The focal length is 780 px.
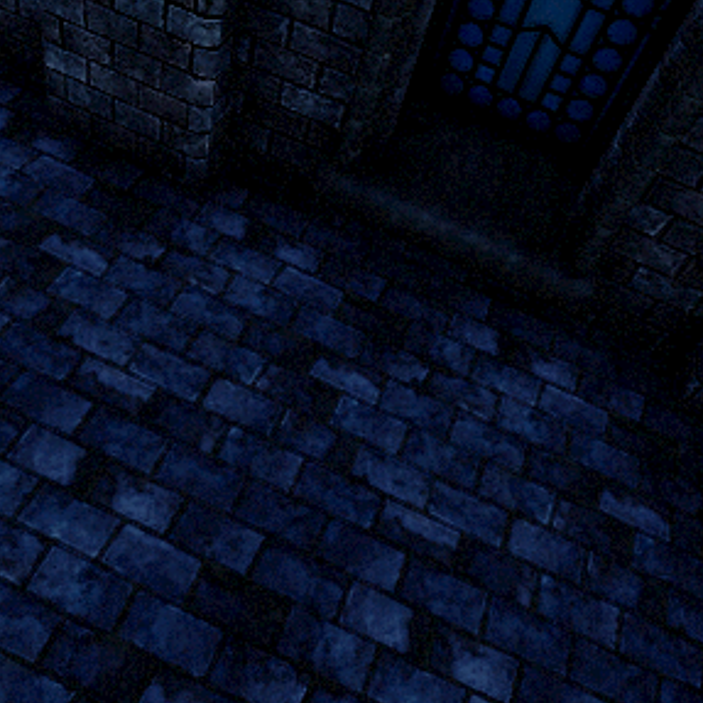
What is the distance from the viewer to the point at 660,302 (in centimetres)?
412

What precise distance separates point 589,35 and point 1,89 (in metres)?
3.35

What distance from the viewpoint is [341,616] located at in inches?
134

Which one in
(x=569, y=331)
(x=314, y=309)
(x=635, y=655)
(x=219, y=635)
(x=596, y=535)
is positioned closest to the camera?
(x=219, y=635)

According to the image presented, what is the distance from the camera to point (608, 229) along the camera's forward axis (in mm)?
3518

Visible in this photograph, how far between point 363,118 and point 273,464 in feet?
5.28

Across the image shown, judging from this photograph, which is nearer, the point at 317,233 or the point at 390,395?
the point at 390,395

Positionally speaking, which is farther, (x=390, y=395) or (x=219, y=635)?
(x=390, y=395)

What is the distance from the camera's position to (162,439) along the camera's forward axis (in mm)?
3612

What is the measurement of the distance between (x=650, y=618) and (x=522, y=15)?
110 inches

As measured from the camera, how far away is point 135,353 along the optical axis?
379 cm

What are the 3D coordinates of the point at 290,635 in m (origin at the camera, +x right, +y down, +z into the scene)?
(-0.22, 1.04, 3.32)

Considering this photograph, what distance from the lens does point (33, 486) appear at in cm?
341

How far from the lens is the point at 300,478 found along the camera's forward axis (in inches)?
144

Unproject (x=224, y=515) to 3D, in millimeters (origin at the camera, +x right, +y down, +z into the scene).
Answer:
(-518, 636, 3501)

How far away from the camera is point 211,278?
4.09 m

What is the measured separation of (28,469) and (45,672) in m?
0.76

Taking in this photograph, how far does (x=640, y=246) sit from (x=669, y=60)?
1096mm

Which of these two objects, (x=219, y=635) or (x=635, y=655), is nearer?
(x=219, y=635)

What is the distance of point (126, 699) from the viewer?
312 cm

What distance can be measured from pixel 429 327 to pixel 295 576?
1.43 meters

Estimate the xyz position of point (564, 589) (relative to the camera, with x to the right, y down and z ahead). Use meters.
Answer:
(0.93, 0.98, 3.63)

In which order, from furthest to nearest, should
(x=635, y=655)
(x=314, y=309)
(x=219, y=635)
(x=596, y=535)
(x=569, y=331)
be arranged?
(x=569, y=331), (x=314, y=309), (x=596, y=535), (x=635, y=655), (x=219, y=635)
